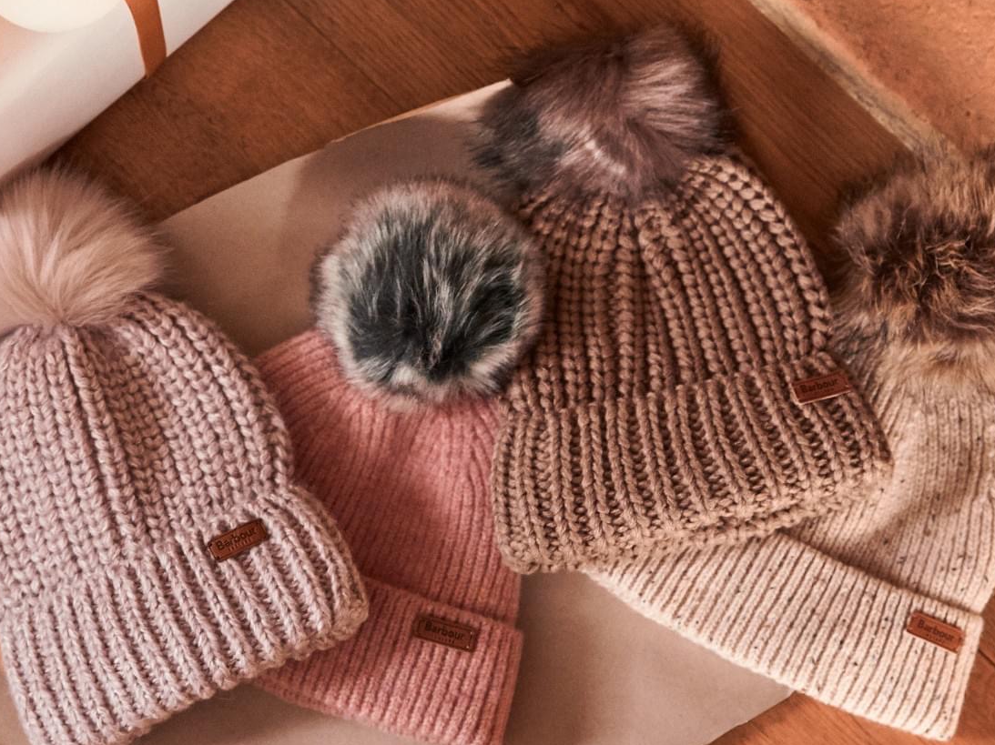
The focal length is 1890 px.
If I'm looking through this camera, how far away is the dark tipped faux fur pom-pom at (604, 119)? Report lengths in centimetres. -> 98.9cm
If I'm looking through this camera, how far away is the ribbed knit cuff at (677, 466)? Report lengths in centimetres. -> 98.8cm
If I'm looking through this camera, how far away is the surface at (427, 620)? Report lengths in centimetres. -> 100.6cm
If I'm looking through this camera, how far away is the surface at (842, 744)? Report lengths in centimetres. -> 102.9cm
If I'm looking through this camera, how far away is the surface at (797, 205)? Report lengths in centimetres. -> 103.7cm
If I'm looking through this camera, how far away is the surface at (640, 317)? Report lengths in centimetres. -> 101.4cm
